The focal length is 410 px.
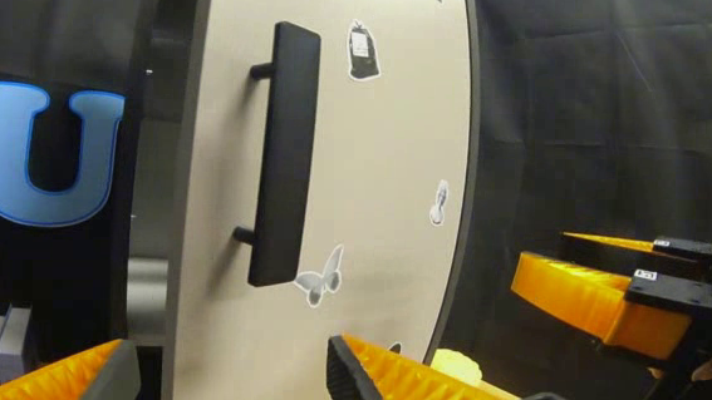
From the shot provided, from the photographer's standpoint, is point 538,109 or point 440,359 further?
point 538,109

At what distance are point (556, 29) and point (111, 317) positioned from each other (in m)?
1.396

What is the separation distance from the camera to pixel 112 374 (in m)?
0.108

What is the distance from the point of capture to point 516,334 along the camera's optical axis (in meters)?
1.172

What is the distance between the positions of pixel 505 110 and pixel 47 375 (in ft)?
4.548

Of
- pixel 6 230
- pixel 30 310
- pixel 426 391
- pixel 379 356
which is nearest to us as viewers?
pixel 426 391

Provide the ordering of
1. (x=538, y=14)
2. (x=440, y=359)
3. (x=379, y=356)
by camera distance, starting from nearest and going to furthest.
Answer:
(x=379, y=356), (x=440, y=359), (x=538, y=14)

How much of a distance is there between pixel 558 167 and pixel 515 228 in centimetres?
25.5

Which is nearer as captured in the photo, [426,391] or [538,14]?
[426,391]

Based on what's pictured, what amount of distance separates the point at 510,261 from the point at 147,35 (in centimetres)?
125.0

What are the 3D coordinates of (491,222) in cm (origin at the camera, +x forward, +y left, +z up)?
(130.5, -46.2, -9.3)

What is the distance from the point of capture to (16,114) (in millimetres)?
504

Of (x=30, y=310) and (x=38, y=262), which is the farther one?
(x=38, y=262)

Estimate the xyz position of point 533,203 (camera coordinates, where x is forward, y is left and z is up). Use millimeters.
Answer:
(1202, -573, -29)

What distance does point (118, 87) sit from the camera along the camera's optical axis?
0.620 metres

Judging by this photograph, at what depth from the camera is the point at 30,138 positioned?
52.7cm

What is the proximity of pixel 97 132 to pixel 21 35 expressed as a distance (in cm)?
27.2

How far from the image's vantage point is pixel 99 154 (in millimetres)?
611

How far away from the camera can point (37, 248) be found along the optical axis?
1.826 ft

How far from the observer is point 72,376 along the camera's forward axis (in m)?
0.098

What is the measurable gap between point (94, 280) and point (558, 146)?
1.279 meters

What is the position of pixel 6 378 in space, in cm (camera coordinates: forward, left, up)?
(28.8, 36.5, -25.9)

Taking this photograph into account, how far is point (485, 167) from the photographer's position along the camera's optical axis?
4.356 feet
